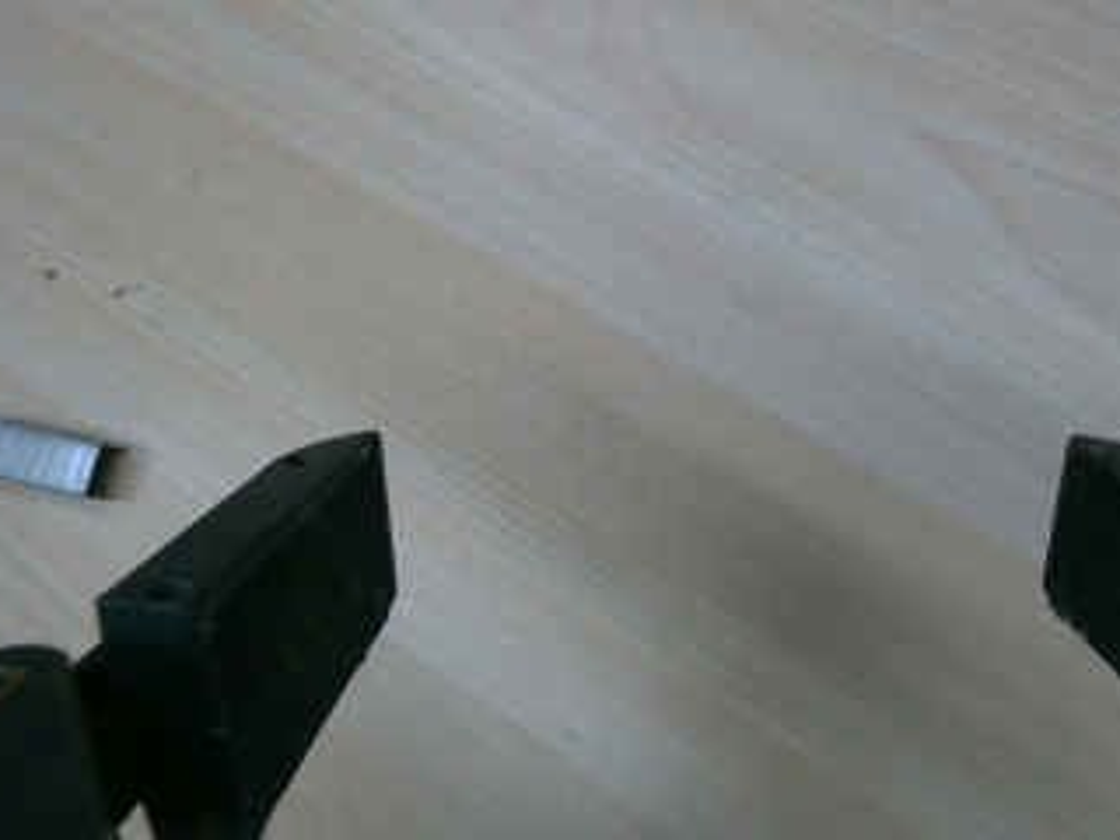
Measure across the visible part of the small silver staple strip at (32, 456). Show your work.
Real span ≈ 1.4 cm
Edges: (26, 485), (41, 424)
Span in the image = √((41 - 26)² + (485 - 424)²) = 63 px
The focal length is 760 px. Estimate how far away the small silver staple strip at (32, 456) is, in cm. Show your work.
Depth = focal length · real span / span in the image = 760 · 1.4 / 63 = 16.9 cm
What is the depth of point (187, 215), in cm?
18.3
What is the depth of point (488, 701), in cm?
15.5
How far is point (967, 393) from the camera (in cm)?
15.4
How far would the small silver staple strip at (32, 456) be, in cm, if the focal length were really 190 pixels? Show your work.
Depth = focal length · real span / span in the image = 190 · 1.4 / 63 = 4.2 cm
